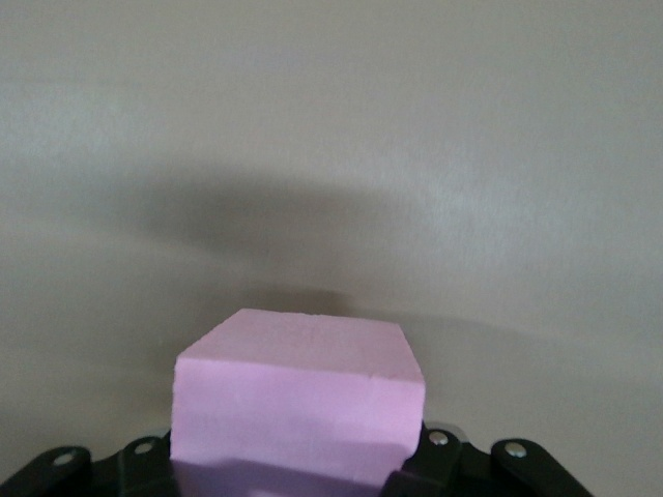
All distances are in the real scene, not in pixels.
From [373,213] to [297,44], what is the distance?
91mm

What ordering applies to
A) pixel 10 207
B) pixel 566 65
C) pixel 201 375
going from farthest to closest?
pixel 10 207 → pixel 566 65 → pixel 201 375

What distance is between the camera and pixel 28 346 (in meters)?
0.219

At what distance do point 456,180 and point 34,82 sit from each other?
0.721ft

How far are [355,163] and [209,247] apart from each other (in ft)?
0.285

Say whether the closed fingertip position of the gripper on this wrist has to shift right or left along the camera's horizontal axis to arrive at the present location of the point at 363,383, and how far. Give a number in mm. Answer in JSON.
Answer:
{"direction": "right", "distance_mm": 18}

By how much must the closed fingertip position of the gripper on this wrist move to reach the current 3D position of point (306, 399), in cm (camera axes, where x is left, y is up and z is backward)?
(-0.4, 2.2, 6.1)

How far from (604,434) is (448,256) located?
0.126 m

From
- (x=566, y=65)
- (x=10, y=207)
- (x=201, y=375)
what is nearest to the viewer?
(x=201, y=375)

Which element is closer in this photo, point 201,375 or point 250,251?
point 201,375

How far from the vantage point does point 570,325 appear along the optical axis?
203 mm

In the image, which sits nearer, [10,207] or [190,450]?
[190,450]

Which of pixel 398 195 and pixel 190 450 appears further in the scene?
pixel 398 195

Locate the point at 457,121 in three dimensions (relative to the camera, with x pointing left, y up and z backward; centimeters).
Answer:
(-6.0, 6.3, -19.5)

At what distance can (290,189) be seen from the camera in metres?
0.202

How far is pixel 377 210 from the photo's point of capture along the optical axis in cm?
20.1

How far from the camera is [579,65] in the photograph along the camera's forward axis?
0.620 ft

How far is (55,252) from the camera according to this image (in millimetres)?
213

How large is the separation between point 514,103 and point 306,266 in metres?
0.130

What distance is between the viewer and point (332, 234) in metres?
0.204

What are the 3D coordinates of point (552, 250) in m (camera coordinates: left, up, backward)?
(-0.110, 0.000, -0.200)

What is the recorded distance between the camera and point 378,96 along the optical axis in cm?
19.6

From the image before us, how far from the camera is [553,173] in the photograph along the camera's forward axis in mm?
195

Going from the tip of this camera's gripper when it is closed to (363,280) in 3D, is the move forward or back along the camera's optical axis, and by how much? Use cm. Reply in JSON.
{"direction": "forward", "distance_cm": 4.2}

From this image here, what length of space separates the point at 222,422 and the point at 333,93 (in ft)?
0.511

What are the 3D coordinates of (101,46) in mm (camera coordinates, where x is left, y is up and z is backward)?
(117, 103, -199)

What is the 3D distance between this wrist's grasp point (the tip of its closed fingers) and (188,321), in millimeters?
86
